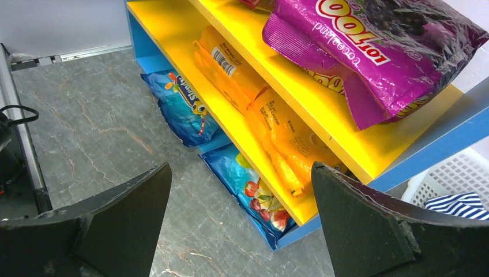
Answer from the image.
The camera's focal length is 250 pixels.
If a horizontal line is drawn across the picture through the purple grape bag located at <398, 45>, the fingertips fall below it.
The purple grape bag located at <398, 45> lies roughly 14.6 centimeters from the fingertips.
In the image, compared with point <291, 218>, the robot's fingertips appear higher.
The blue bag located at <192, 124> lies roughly 32.4 centimeters from the fingertips.
